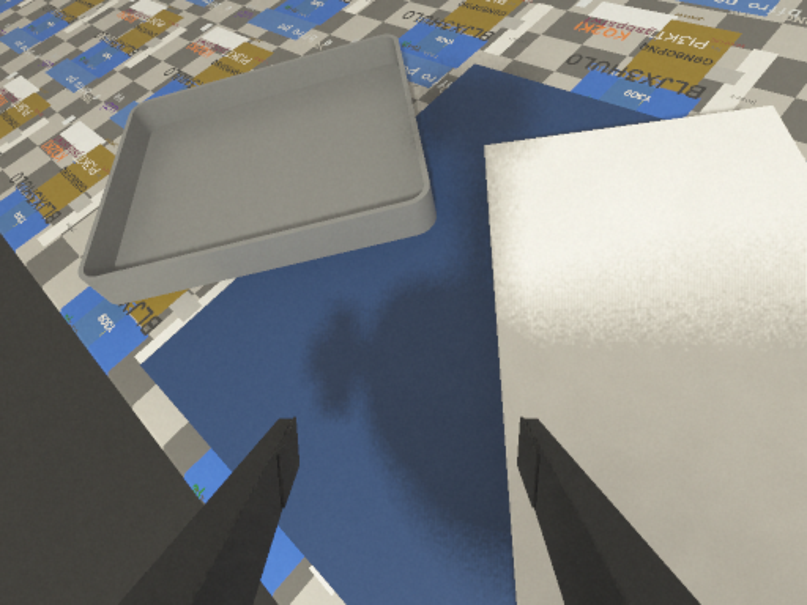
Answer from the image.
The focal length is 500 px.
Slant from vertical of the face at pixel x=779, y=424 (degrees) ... 90
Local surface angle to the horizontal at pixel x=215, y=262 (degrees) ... 90
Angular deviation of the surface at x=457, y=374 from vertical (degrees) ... 90
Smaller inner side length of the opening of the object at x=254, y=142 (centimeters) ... 16.9
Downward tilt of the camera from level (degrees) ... 55
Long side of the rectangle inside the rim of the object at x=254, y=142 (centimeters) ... 20.2
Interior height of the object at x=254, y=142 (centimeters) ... 2.1
